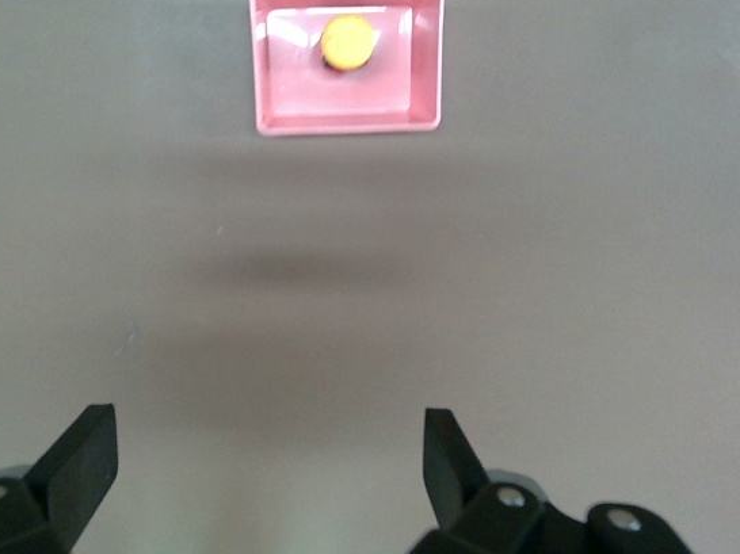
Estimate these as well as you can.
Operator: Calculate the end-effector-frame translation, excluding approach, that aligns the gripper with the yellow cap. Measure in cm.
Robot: Right: 4.2 centimetres, up: 17.8 centimetres.
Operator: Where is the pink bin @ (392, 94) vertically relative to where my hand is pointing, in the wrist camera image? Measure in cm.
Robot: Up: 14.6 centimetres.
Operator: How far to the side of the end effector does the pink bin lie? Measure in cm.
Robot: Right: 8.8 centimetres.
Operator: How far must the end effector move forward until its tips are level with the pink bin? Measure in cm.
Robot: ~32.4 centimetres.
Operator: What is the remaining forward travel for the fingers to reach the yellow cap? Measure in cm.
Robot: ~25.8 centimetres.
